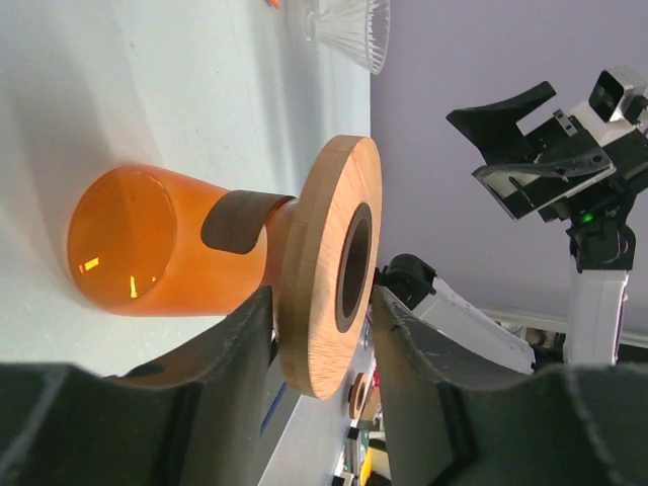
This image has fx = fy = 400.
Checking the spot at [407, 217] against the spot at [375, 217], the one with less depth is the spot at [375, 217].
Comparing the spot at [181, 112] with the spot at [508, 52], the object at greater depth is the spot at [508, 52].
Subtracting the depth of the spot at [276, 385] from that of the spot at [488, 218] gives thirty-seven centimetres.
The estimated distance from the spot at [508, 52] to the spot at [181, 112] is sixty-four centimetres.
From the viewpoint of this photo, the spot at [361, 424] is ninety-six centimetres away.
